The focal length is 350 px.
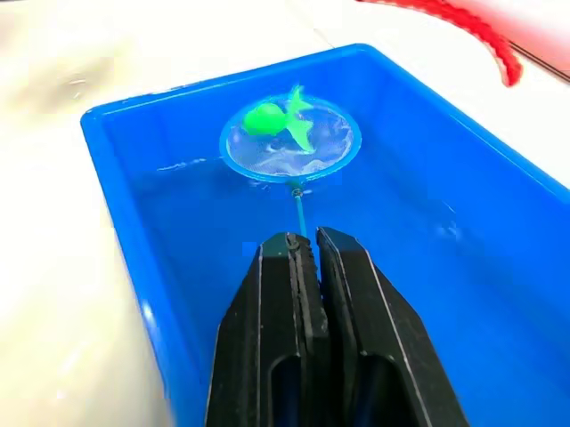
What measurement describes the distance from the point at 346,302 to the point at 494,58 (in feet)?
1.465

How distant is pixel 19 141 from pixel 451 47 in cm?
45.2

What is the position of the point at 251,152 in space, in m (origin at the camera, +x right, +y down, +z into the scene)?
(-0.018, -0.031, 0.182)

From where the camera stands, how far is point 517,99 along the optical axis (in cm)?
34.4

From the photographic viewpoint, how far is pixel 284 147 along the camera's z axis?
0.184 m

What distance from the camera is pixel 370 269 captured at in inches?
2.76

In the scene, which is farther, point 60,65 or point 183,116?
point 60,65

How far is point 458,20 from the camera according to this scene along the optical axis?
45.6 cm

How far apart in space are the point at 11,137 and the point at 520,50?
546 millimetres

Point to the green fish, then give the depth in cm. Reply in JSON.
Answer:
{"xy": [277, 117], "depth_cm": 18.5}

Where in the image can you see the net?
[290,147]

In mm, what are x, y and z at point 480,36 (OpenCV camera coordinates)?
(241, -217, 430)

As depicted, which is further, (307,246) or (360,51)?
(360,51)

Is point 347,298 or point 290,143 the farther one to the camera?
point 290,143

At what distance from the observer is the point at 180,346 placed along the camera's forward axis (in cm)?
12.1

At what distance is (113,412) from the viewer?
0.164m

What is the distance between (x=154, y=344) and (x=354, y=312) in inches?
3.44

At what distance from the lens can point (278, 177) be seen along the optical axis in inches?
6.95

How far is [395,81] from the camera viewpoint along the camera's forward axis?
0.227 meters
